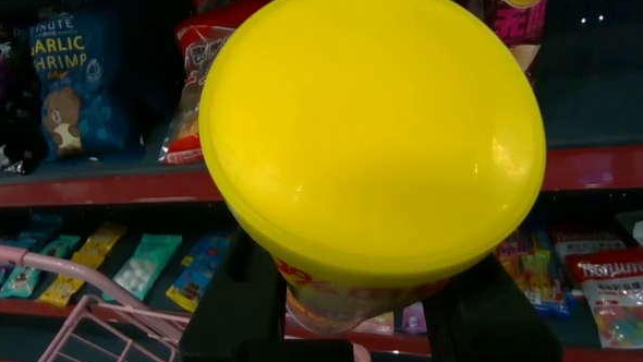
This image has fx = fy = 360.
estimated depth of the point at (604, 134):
32.2 cm
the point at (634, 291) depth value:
56.4 cm
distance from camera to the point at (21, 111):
60.0 cm
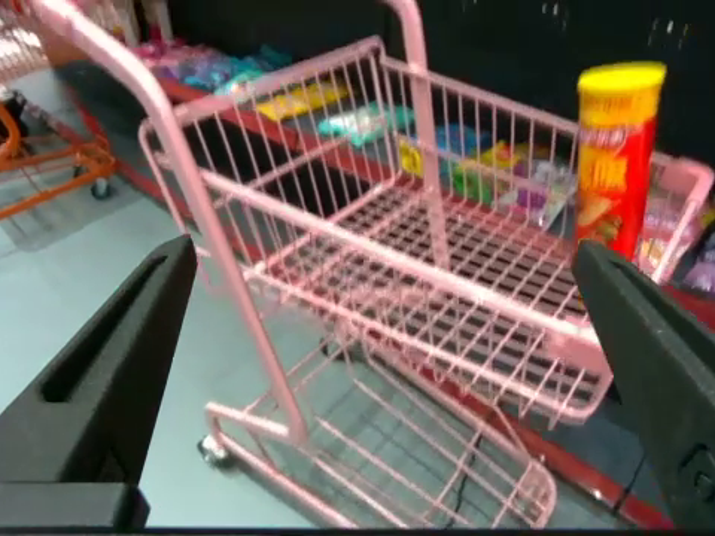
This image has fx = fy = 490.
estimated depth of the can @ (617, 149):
43.5 cm
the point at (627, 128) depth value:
42.4 cm
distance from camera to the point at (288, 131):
103.8 cm
